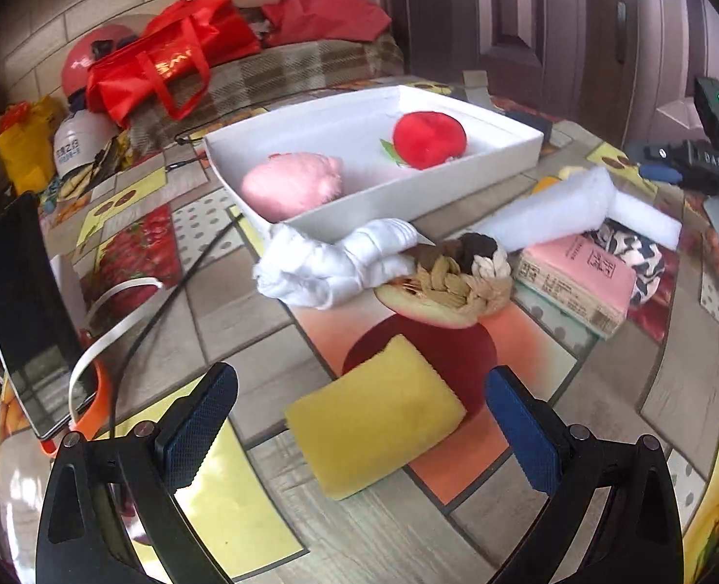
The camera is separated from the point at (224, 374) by 93 mm.
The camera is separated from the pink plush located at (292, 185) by 177 mm.
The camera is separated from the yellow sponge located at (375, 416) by 99 mm.
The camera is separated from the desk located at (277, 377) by 135 mm.
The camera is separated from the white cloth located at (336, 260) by 140 mm.
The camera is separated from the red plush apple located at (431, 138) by 216 mm.
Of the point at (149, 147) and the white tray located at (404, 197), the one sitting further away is the point at (149, 147).
